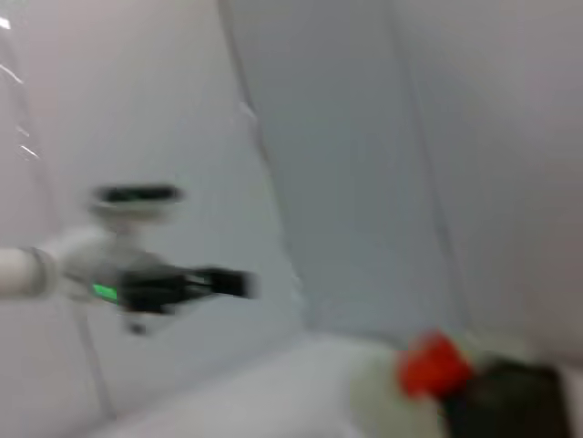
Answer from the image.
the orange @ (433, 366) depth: 65.1 centimeters
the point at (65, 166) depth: 92.8 centimeters
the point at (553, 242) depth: 67.3 centimeters
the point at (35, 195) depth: 89.8 centimeters
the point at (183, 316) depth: 101.7 centimeters
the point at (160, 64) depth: 103.7 centimeters
